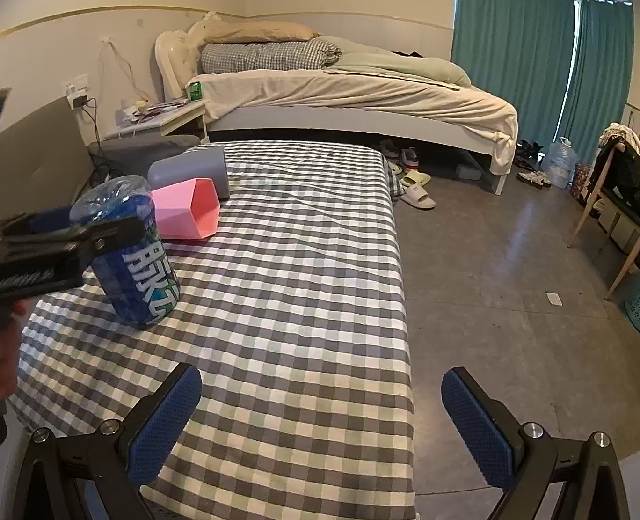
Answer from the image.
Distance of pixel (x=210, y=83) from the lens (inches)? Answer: 54.4 inches
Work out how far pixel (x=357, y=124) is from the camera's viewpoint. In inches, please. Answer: 57.7 inches
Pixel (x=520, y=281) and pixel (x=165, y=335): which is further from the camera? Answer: pixel (x=520, y=281)
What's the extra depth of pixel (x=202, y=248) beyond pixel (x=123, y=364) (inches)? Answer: 4.3 inches
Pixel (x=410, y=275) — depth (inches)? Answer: 39.8 inches
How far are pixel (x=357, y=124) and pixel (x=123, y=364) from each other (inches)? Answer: 61.9 inches
